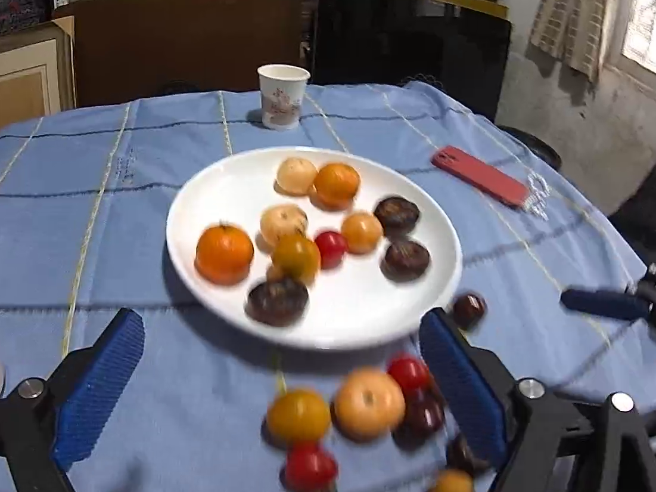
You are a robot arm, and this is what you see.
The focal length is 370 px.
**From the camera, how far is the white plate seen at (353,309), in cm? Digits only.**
27.1

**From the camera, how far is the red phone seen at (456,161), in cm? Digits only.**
47.7

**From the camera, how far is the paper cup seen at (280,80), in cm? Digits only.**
46.8

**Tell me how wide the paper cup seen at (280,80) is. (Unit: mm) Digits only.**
59

